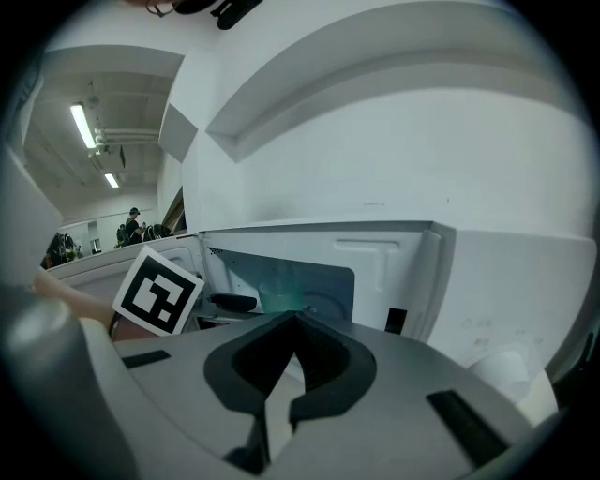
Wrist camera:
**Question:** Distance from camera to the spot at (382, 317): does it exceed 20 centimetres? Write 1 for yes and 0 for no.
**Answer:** 0

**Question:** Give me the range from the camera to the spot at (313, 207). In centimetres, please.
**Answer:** 41.4 centimetres.

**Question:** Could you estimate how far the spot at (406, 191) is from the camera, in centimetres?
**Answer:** 26.5 centimetres.

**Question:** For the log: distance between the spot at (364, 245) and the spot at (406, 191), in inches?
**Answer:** 11.5 inches.

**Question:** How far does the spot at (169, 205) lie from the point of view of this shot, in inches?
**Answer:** 59.8 inches.

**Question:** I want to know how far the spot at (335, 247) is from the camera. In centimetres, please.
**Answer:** 9.7 centimetres.

